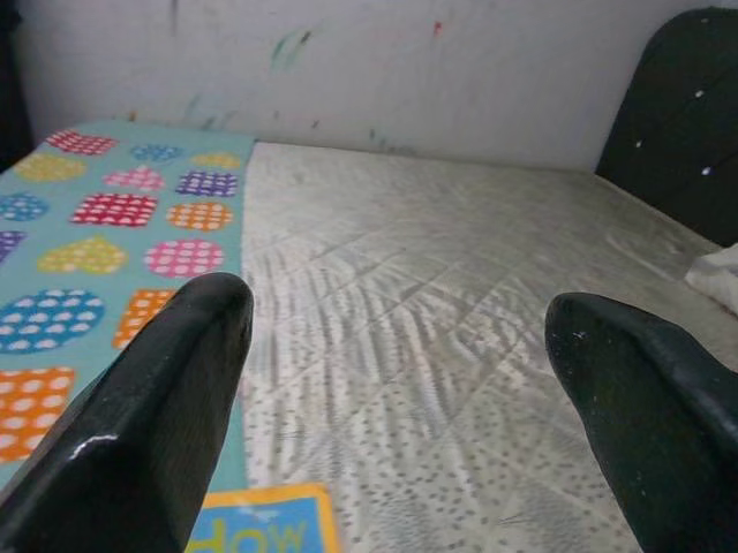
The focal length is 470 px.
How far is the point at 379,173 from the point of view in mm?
1296

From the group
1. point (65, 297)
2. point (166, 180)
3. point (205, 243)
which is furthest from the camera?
point (166, 180)

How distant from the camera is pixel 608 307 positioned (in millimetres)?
85

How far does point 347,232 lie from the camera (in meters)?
0.95

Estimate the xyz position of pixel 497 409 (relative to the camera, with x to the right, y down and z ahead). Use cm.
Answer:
(15.1, 16.4, 58.2)

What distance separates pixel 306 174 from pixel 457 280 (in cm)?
54.0

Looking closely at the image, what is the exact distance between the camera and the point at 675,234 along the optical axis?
1.28m

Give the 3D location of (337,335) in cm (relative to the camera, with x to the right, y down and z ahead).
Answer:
(-5.3, 8.2, 65.9)

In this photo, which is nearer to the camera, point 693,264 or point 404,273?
point 404,273

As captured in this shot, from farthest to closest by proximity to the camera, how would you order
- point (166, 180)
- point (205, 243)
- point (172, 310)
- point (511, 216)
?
point (511, 216) > point (166, 180) > point (205, 243) > point (172, 310)

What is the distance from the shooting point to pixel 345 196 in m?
1.11

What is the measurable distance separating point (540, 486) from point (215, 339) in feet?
1.66

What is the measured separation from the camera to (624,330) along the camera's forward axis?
78 mm

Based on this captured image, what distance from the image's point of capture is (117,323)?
2.017 ft

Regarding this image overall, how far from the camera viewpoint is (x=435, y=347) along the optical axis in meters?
0.67

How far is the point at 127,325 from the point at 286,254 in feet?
0.97

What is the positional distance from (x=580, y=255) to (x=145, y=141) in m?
1.08

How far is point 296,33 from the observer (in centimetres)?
127.3

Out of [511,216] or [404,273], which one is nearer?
[404,273]

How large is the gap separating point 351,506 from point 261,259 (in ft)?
1.53

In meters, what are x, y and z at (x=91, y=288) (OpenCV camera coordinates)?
(-0.405, 0.016, 0.669)

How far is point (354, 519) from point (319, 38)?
1235 millimetres

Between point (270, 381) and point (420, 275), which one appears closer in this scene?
point (270, 381)
